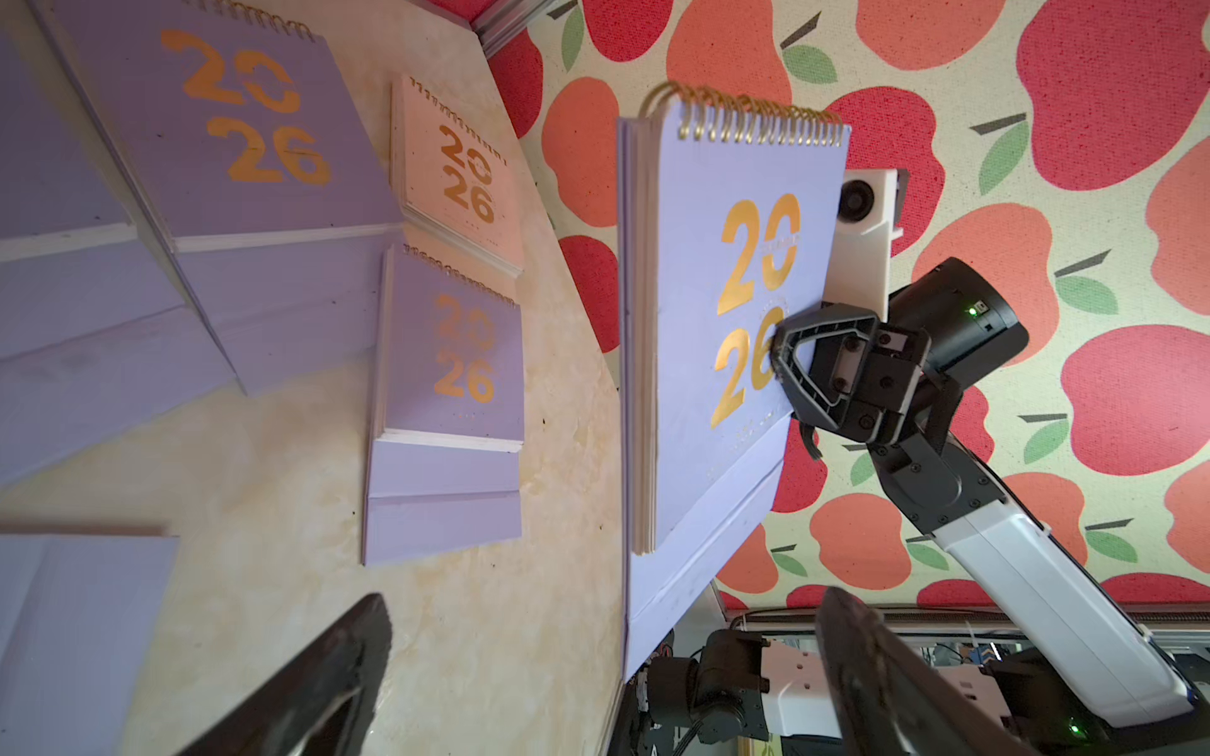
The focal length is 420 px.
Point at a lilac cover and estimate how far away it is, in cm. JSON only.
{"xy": [426, 411], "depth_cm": 31.8}
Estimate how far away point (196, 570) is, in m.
0.20
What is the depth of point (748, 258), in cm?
14.5
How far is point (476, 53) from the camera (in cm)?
52.6
